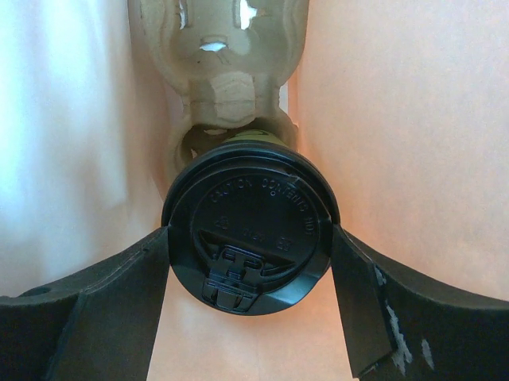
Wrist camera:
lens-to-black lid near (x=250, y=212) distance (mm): 138
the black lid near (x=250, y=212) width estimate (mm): 77
